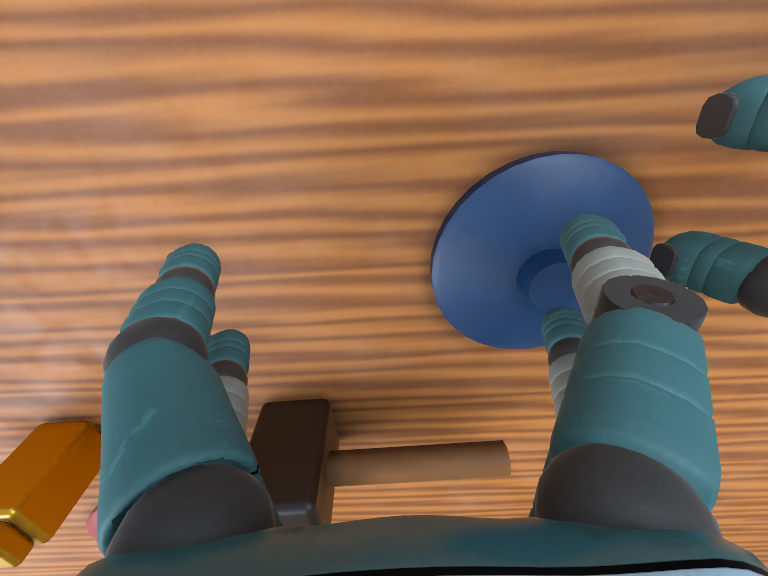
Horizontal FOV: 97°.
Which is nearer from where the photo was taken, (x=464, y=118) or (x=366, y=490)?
(x=464, y=118)

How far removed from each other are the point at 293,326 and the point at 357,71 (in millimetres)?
128

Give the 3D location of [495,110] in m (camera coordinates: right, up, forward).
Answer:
(0.045, 0.072, 0.138)

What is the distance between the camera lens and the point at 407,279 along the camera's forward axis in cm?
17.9

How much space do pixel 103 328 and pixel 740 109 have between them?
0.270 meters

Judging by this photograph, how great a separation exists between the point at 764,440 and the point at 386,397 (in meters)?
0.291

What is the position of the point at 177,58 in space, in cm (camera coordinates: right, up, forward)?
(-7.7, 8.5, 12.7)

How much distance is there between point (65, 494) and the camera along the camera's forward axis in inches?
8.20

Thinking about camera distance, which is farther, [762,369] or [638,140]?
[762,369]

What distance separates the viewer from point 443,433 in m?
0.246

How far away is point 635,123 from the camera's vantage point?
5.58 inches

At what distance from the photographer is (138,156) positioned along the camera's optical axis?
0.474 feet

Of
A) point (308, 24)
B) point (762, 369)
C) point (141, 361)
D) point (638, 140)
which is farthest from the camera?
point (762, 369)

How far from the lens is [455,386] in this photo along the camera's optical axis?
0.725 ft

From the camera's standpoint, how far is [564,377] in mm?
104

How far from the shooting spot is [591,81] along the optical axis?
134 millimetres

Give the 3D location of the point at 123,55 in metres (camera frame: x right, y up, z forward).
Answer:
(-0.096, 0.086, 0.126)

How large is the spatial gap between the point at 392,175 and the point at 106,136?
119 millimetres

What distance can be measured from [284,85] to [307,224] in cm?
5.7

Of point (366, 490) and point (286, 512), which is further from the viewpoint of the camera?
point (366, 490)

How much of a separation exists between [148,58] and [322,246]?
0.096m

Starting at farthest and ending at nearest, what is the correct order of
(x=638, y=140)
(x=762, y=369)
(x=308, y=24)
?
(x=762, y=369) > (x=638, y=140) > (x=308, y=24)

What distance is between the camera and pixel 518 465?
0.269 m
